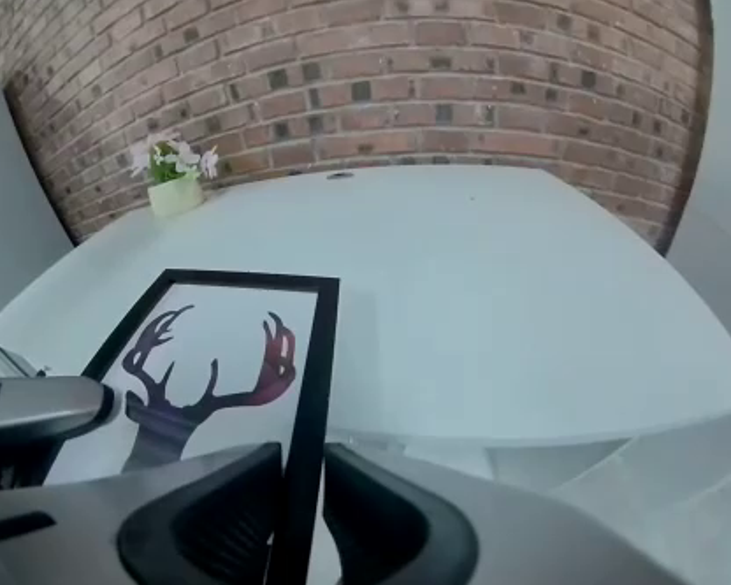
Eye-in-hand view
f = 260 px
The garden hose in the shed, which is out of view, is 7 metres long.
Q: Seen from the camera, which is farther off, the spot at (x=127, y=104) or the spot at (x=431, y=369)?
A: spot at (x=127, y=104)
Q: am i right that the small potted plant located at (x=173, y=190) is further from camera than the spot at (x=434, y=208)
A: yes
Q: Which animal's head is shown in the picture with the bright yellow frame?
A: The frame is actually black, and the picture shows a deer's head with antlers.
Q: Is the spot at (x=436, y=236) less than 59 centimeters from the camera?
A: yes
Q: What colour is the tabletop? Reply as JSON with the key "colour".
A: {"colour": "white"}
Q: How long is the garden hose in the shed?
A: The garden hose is 7 metres long.
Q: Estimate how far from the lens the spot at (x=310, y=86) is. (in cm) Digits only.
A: 51.3
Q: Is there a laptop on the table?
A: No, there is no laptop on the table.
